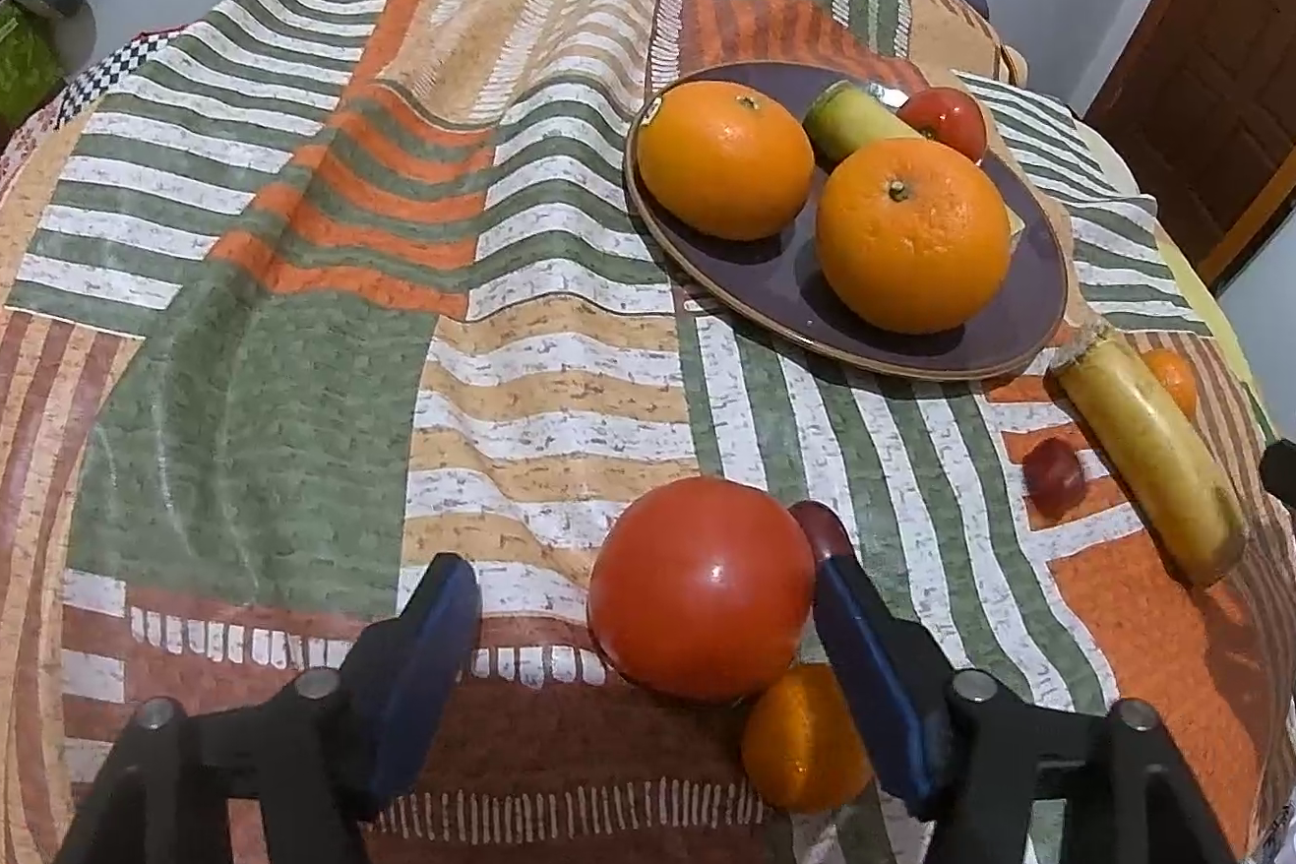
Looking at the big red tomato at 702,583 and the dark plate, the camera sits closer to the big red tomato.
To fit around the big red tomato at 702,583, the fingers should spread 4 centimetres.
